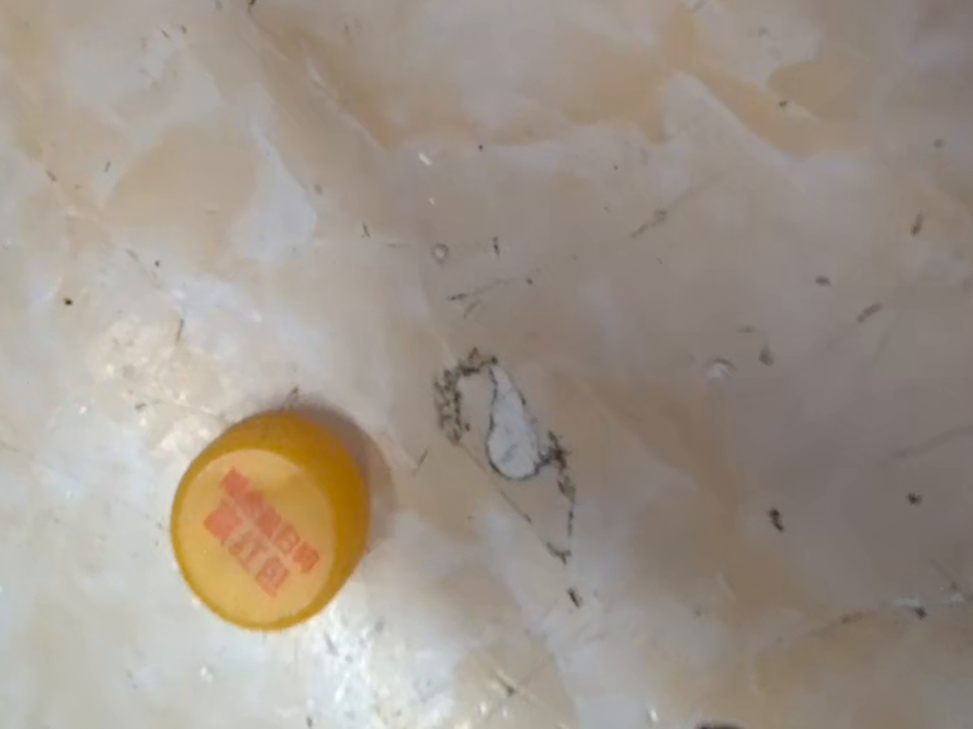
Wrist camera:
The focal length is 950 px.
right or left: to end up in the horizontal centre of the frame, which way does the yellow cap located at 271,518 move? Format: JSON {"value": "right"}
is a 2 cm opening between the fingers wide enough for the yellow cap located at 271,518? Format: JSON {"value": false}
